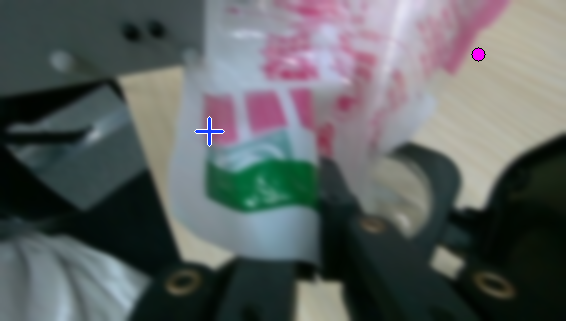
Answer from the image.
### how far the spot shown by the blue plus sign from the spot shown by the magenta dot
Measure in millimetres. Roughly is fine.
303

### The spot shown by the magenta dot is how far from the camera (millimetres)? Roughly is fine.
278

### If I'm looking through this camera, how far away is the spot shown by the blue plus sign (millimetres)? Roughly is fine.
80

